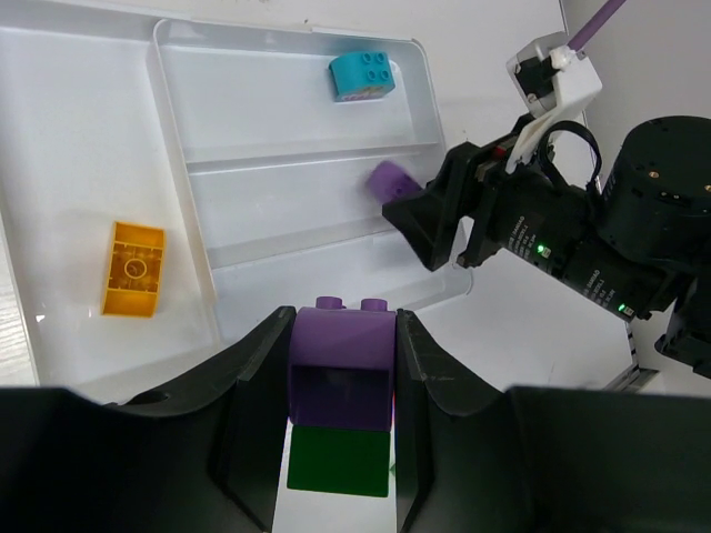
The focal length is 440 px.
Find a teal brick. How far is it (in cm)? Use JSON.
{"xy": [363, 76], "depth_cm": 39.5}
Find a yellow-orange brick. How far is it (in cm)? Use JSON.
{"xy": [133, 267], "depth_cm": 28.3}
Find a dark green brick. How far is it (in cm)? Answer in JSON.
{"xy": [339, 461], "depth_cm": 13.6}
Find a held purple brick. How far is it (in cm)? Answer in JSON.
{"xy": [341, 372], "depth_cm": 13.3}
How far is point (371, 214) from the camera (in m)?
0.439
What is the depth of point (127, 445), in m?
0.048
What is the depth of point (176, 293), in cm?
33.2
